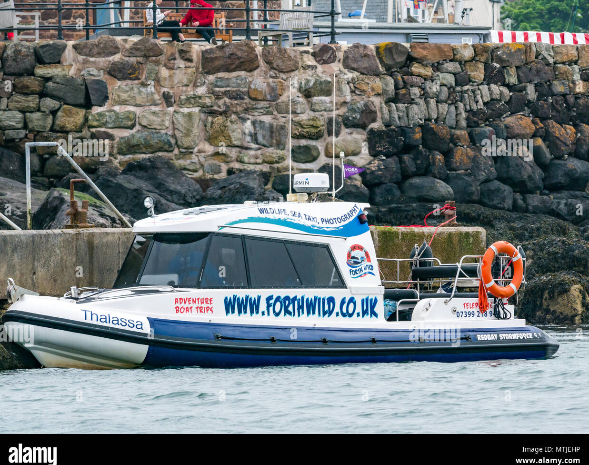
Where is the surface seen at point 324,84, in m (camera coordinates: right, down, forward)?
(0.53, -2.65, 17.72)

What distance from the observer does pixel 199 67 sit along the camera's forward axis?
17.2m

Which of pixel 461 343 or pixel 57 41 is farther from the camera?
pixel 57 41

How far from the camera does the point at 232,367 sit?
1016 cm

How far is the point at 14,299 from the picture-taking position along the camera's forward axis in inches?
391

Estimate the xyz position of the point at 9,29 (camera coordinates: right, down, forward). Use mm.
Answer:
(-4976, -3543, 17264)

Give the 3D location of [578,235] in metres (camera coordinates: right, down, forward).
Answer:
(5.30, 0.06, 18.45)

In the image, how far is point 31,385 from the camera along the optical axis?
31.5 feet

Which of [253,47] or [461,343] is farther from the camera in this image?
[253,47]

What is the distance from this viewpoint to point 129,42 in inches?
665

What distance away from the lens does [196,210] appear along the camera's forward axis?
429 inches

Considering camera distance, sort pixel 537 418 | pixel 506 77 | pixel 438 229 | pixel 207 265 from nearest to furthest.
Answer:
pixel 537 418, pixel 207 265, pixel 438 229, pixel 506 77

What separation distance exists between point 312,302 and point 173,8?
9.16 m

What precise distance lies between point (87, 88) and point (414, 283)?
732 cm

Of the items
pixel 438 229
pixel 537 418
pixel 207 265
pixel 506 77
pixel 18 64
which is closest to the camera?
pixel 537 418

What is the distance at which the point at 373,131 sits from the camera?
18.1 meters

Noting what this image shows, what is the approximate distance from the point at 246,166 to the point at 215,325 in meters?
7.41

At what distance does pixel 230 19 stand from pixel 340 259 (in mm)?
9216

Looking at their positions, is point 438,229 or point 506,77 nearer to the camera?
point 438,229

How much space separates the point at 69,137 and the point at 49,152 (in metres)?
0.43

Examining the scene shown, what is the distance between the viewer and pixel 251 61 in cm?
1730

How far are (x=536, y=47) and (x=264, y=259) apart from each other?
1183 cm
